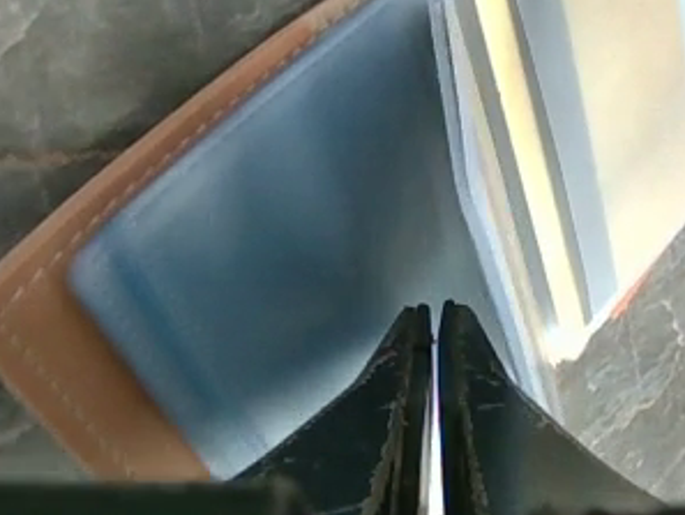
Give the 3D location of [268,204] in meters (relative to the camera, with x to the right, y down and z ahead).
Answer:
(-0.010, -0.008, 0.134)

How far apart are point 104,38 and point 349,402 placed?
0.052 meters

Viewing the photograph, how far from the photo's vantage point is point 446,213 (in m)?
0.158

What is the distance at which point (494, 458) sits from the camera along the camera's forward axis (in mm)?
86

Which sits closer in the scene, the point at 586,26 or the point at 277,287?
the point at 277,287

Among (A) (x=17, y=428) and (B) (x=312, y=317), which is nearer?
(A) (x=17, y=428)

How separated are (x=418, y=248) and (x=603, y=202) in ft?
0.168

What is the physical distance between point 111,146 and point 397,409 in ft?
0.160

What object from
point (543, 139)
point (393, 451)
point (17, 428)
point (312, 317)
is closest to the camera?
point (393, 451)

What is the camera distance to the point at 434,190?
0.507ft

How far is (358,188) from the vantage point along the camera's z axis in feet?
0.471

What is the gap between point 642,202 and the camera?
194mm

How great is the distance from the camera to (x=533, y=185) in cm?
16.8

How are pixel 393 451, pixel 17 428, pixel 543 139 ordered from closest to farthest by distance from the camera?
pixel 393 451 < pixel 17 428 < pixel 543 139

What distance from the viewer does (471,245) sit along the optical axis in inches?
6.42

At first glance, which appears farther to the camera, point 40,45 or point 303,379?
point 303,379

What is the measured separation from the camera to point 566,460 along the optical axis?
8.5cm

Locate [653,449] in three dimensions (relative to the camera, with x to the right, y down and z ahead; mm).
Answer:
(93, 57, 262)

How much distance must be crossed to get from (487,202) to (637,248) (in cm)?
5.5

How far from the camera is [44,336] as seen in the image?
0.382ft

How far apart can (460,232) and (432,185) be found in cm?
1.2

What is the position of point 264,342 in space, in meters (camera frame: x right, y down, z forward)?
(-0.011, 0.013, 0.140)

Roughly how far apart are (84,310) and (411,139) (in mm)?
59
